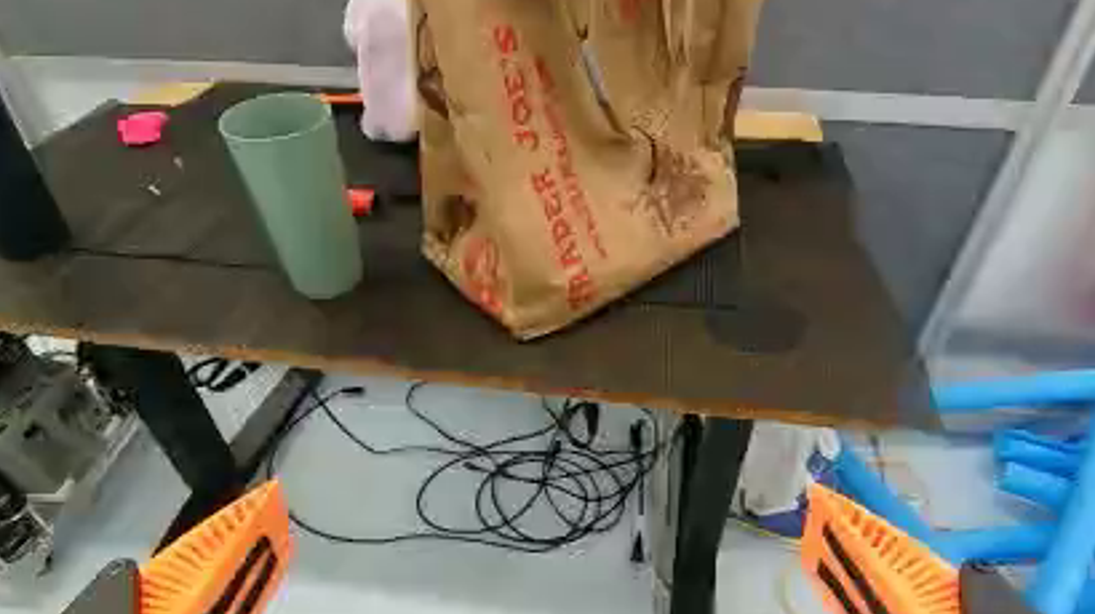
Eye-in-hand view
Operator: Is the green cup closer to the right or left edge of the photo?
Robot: Left.
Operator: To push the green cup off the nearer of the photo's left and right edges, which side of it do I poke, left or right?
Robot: Right.
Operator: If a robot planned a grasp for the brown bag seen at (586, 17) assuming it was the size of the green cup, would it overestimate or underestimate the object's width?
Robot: Underestimate.
